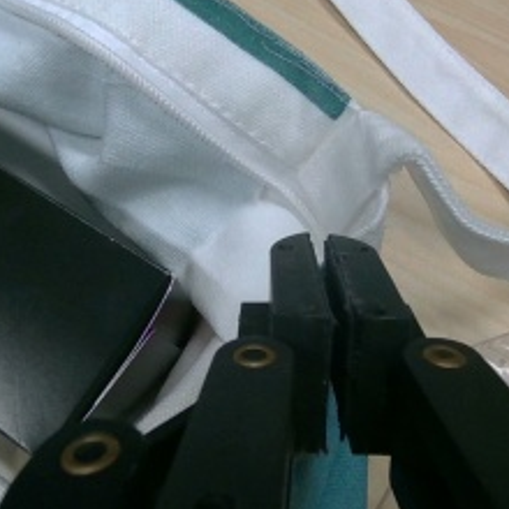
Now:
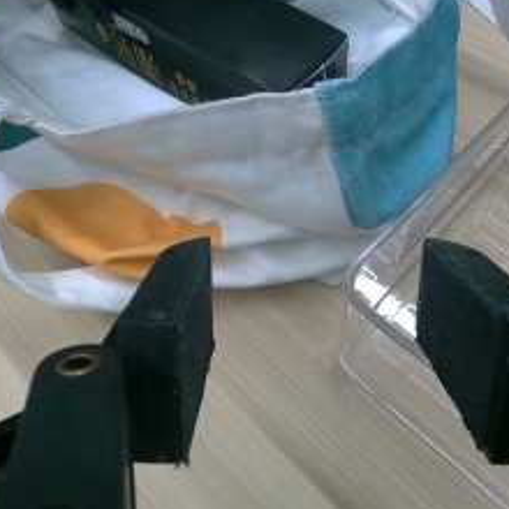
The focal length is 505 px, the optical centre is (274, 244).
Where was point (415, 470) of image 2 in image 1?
out of view
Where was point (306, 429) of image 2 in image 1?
out of view
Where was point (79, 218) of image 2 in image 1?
out of view
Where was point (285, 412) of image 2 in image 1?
out of view
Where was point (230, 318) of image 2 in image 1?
out of view
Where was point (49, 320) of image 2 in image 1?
out of view
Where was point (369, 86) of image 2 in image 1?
out of view
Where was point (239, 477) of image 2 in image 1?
out of view
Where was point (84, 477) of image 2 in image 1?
on the gripper
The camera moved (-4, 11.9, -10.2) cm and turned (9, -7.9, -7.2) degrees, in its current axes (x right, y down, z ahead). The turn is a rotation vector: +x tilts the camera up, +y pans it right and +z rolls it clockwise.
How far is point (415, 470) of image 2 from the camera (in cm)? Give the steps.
Match in image 1: out of view, so can't triangulate
Estimated depth ~ 18.9 cm
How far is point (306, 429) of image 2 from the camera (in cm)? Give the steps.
Match in image 1: out of view, so can't triangulate
Estimated depth ~ 19.9 cm
